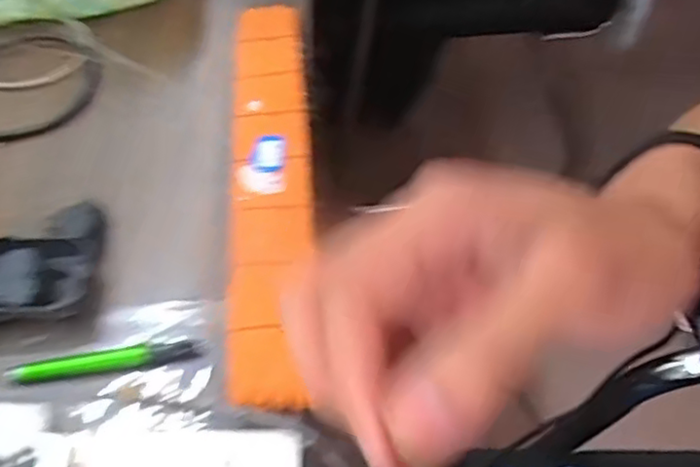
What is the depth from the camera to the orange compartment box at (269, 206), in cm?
46.6
